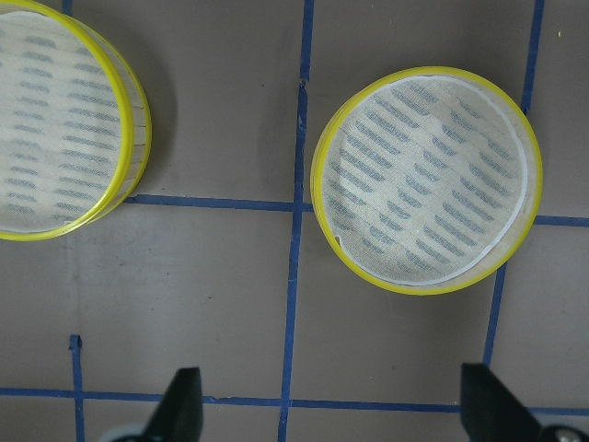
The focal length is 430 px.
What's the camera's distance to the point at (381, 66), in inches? 17.6 inches.
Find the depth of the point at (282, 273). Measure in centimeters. 48.8 centimeters.
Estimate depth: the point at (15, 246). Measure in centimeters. 47.5 centimeters.
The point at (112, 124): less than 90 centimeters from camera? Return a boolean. True
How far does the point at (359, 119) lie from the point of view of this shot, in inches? 16.9 inches.
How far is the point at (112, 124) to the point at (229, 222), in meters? 0.154 meters.
